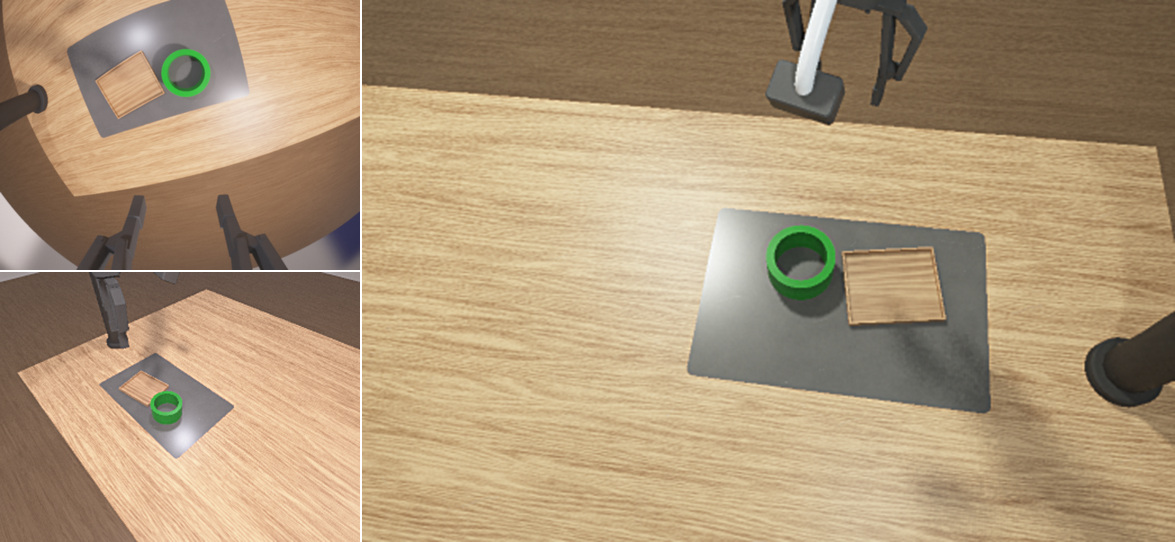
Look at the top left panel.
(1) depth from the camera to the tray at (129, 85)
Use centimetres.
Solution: about 36.5 cm
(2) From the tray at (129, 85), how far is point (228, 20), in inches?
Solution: about 11.0 in
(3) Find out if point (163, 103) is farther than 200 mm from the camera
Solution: yes
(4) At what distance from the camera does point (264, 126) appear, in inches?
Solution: about 16.2 in
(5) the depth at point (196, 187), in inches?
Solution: about 61.5 in
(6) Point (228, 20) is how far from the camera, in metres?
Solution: about 0.301 m
